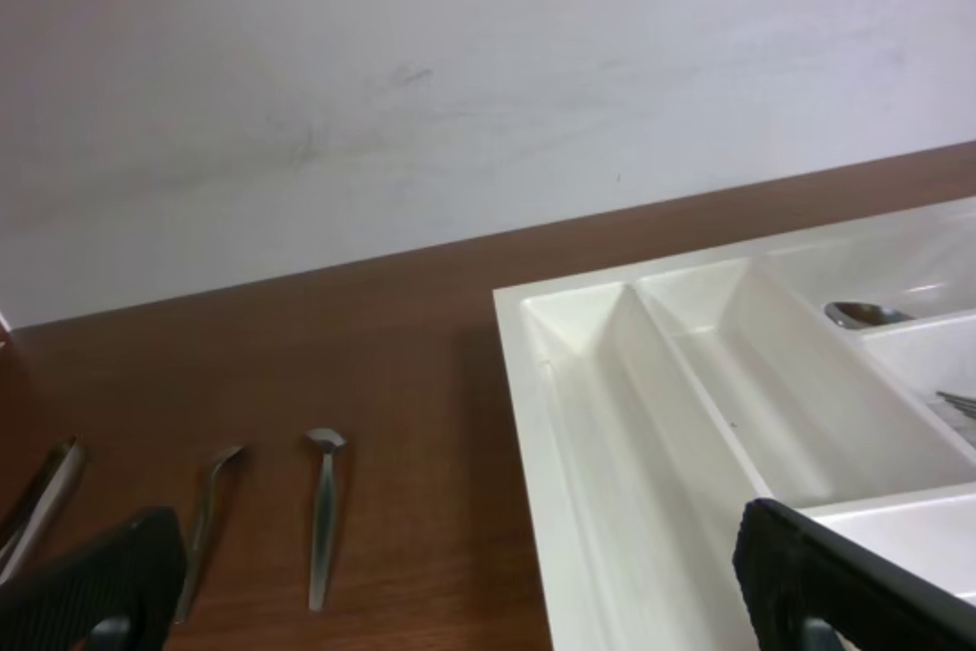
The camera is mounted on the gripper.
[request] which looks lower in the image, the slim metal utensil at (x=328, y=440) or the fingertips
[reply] the fingertips
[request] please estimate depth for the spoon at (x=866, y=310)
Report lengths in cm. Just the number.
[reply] 38.5
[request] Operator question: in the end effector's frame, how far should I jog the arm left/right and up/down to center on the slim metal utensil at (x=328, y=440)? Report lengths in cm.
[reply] left: 9.0, then down: 16.6
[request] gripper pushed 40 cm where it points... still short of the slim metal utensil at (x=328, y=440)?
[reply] no
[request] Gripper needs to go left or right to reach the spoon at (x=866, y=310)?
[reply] right
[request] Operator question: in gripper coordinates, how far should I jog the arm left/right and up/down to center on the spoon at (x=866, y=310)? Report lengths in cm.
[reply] right: 26.6, then down: 8.7
